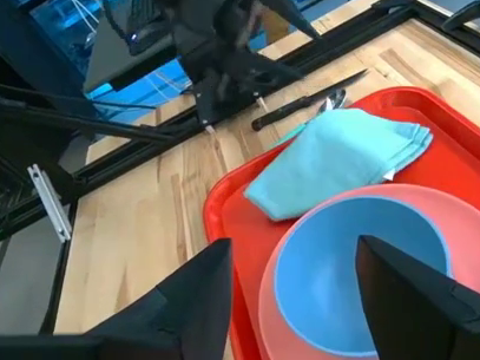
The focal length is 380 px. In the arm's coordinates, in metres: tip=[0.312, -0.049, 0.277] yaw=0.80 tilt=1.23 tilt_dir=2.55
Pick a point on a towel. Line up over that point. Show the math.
Towel: at (353, 145)
Where the gripper would land: below the image
Offset right in the image ≈ 0.009 m
Offset up in the image ≈ 0.321 m
Image right, in the arm's axes = (cos(yaw), sin(yaw)) = (cos(0.80), sin(0.80)) = (0.697, 0.717)
Image up, in the arm's axes = (-sin(yaw), cos(yaw)) = (-0.717, 0.697)
Move = offset right × image right + offset up × image up = 0.009 × (0.697, 0.717) + 0.321 × (-0.717, 0.697) = (-0.224, 0.230) m
New position = tip + move = (0.312, -0.049) + (-0.224, 0.230) = (0.088, 0.181) m
Distance to move = √((-0.224)² + 0.230²) = 0.321 m
Already lined up (within 0.02 m)? 0.321 ≥ 0.02, so no
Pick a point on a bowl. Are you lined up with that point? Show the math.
Bowl: at (316, 292)
Where the gripper would land: below the image
Offset right in the image ≈ -0.065 m
Offset up in the image ≈ 0.140 m
Image right, in the arm's axes = (cos(yaw), sin(yaw)) = (cos(0.80), sin(0.80)) = (0.697, 0.717)
Image up, in the arm's axes = (-sin(yaw), cos(yaw)) = (-0.717, 0.697)
Move = offset right × image right + offset up × image up = -0.065 × (0.697, 0.717) + 0.140 × (-0.717, 0.697) = (-0.146, 0.051) m
New position = tip + move = (0.312, -0.049) + (-0.146, 0.051) = (0.166, 0.002) m
Distance to move = √((-0.146)² + 0.051²) = 0.155 m
Lined up (within 0.02 m)? 0.155 ≥ 0.02, so no
